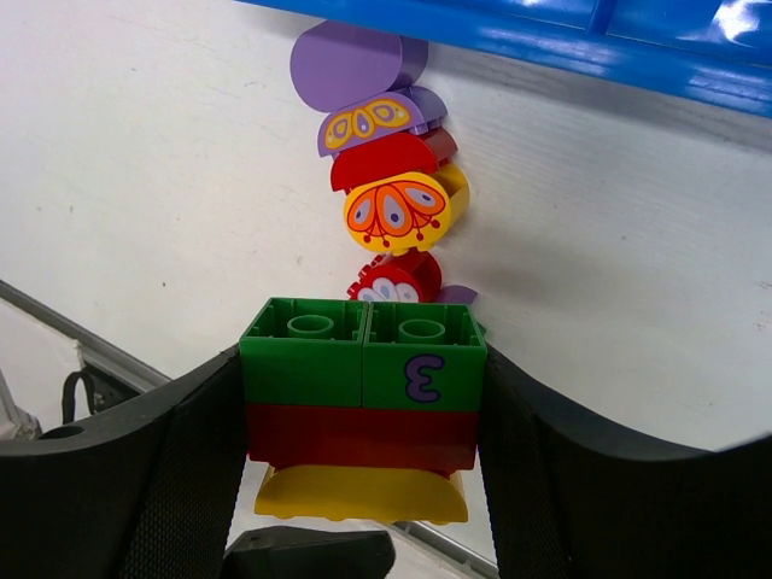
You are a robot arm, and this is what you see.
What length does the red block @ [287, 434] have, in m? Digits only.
0.062
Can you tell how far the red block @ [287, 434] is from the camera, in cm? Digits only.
12.9
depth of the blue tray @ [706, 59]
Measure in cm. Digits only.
12.5
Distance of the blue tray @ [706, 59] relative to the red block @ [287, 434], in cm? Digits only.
15.1
